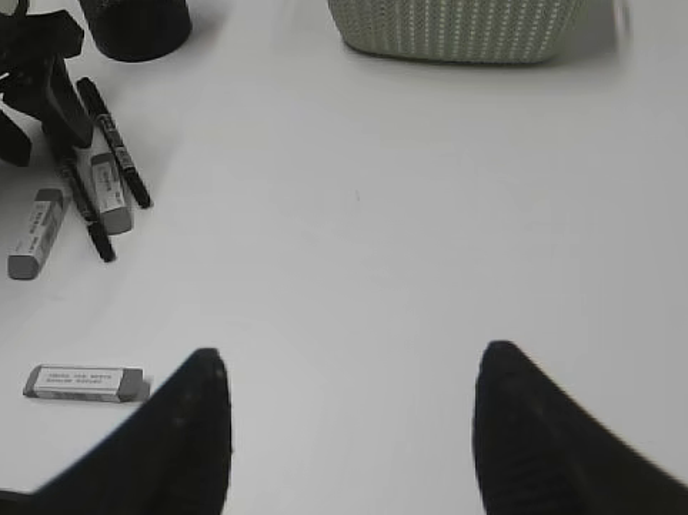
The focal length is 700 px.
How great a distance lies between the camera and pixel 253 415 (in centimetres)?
35.0

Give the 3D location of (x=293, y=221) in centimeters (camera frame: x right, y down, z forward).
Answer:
(-3.1, -2.2, 42.4)

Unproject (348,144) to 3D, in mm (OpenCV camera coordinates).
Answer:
(3, -75, 463)

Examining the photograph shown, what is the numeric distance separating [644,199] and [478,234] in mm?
105

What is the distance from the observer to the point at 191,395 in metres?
0.10

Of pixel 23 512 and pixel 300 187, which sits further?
pixel 300 187

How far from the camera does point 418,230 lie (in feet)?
1.36

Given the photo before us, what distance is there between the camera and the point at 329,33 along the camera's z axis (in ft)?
1.77

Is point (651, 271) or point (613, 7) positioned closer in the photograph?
point (651, 271)

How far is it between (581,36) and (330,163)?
0.22 m

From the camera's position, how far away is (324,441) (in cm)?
33.9

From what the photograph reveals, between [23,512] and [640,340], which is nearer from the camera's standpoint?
[23,512]

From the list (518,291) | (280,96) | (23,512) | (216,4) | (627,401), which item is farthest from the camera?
(216,4)

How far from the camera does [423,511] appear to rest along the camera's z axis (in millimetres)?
317

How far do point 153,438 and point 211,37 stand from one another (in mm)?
499

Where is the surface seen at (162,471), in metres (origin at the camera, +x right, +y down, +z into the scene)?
(-0.021, 0.025, 0.083)

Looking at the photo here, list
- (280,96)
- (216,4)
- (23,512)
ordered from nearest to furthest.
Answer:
(23,512)
(280,96)
(216,4)

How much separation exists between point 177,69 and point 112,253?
6.85 inches

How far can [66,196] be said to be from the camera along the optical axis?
1.471 feet

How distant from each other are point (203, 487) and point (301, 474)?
0.783ft

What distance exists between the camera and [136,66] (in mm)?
524

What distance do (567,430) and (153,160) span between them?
414mm

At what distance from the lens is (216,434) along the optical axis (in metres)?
0.11
